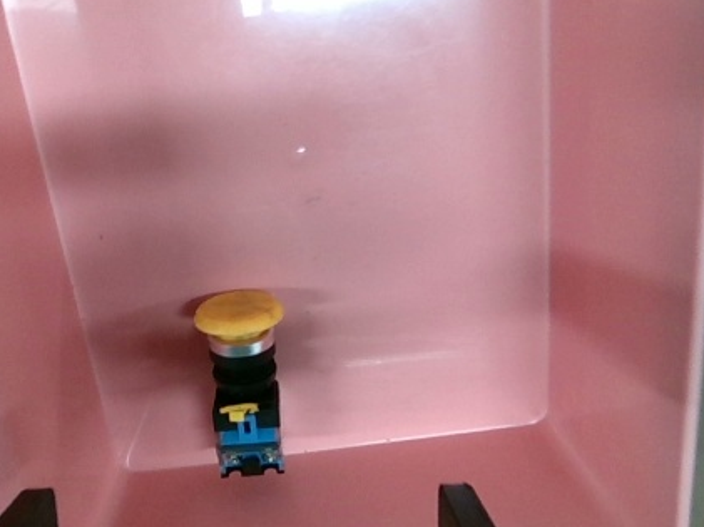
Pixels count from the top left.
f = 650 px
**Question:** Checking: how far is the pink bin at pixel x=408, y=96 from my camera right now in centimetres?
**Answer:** 27.0 cm, roughly.

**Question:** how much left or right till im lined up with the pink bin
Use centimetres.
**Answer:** Roughly 6.1 cm to the right.

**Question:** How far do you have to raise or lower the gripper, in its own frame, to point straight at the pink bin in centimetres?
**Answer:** You need 11.6 cm up.

